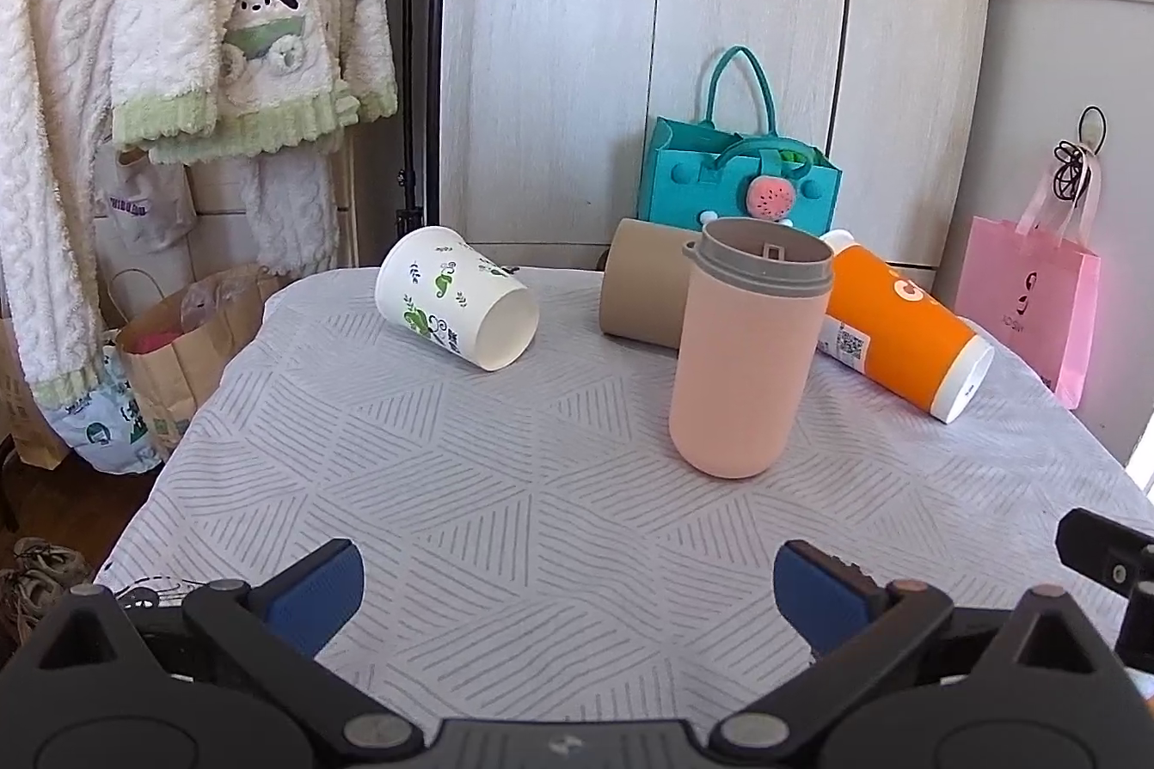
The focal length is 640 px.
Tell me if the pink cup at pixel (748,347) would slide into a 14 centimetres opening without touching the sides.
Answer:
yes
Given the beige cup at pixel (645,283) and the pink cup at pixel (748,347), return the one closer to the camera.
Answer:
the pink cup
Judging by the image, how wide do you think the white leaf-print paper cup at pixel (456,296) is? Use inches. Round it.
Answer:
2 inches
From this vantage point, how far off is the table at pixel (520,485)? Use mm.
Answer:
289 millimetres
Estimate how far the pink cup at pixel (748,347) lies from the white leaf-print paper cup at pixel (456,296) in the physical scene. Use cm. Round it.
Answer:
17 centimetres
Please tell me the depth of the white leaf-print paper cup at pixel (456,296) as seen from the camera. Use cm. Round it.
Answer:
35 centimetres
